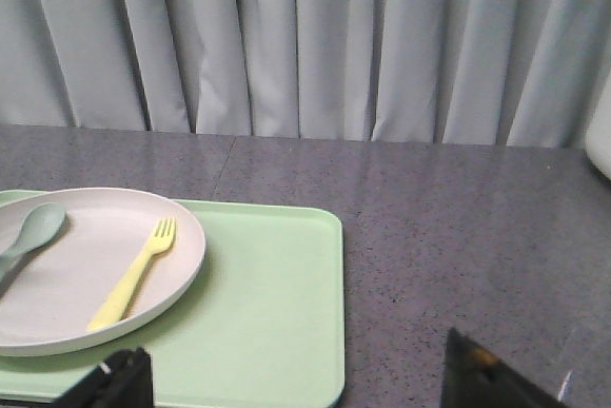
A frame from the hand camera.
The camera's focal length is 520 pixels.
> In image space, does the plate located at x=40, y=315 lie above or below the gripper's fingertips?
above
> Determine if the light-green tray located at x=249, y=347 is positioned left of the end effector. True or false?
true
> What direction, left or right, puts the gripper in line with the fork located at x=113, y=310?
left
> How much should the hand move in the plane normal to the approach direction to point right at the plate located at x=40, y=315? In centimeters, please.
left: 19.5 cm, down: 12.7 cm
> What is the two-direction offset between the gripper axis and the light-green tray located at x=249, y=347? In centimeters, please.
left: 3.1 cm, down: 13.7 cm
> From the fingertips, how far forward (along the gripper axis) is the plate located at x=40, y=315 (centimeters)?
around 26.3 cm
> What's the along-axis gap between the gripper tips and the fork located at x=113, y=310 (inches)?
around 10.0 in
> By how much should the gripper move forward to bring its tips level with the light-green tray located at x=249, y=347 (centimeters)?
around 23.2 cm
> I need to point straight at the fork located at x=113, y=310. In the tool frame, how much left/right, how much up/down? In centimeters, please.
left: 13.6 cm, down: 11.8 cm
